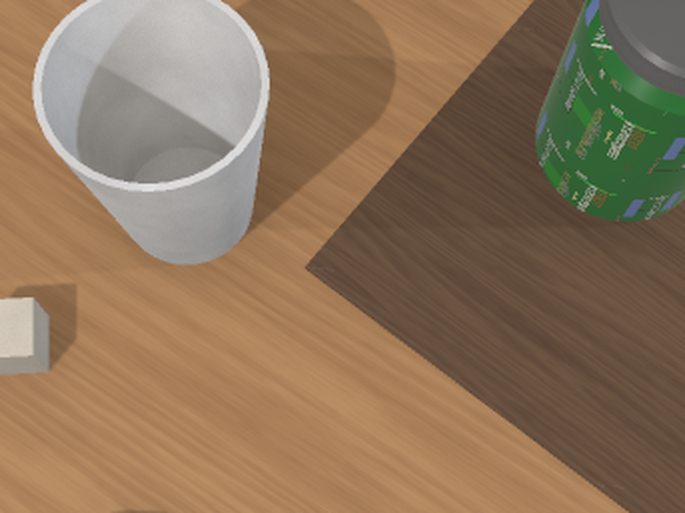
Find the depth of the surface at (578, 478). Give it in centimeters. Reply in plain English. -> The surface at (578, 478) sits about 43.9 centimeters away.
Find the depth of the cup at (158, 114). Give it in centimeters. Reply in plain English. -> The cup at (158, 114) sits about 46.7 centimeters away.
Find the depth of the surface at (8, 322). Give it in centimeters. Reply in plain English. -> The surface at (8, 322) sits about 43.3 centimeters away.
